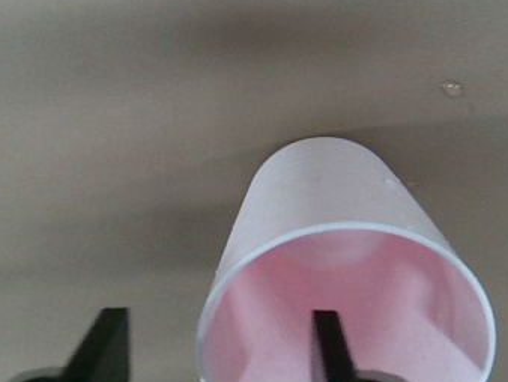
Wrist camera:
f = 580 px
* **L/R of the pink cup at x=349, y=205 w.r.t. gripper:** right
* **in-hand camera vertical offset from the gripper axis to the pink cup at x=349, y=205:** 0.043 m up
